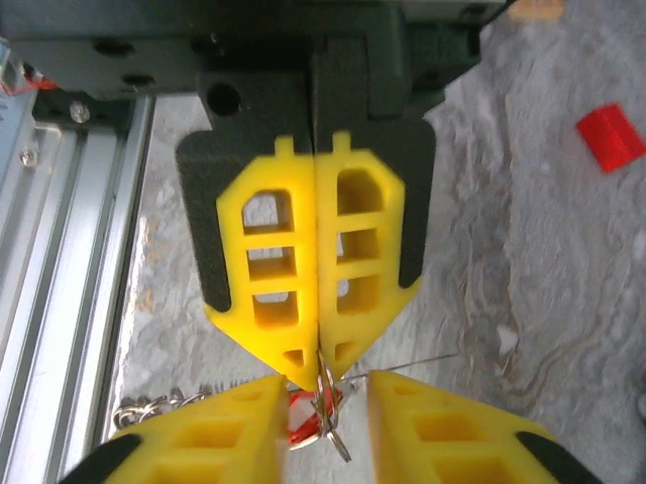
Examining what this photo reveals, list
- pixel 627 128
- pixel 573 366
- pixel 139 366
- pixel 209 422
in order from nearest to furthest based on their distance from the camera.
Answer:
pixel 209 422
pixel 139 366
pixel 573 366
pixel 627 128

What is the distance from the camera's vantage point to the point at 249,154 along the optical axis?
7.7 cm

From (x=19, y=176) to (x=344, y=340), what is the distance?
312 millimetres

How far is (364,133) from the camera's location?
79 mm

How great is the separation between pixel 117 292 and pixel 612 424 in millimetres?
389

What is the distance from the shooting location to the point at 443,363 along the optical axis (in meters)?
0.30

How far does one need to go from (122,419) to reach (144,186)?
168mm

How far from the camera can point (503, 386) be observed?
11.89 inches

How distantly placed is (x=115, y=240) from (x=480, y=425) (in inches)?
11.42

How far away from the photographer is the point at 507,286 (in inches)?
13.05

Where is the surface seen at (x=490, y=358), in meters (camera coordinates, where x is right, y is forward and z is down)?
(0.130, 0.308, 0.091)

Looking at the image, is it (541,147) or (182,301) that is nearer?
(182,301)

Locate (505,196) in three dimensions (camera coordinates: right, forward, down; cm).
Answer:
(16.7, 36.2, -4.3)

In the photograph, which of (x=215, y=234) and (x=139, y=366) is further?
(x=139, y=366)

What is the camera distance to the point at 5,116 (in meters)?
0.31

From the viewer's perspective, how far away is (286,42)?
0.241 feet

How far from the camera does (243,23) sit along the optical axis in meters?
0.07
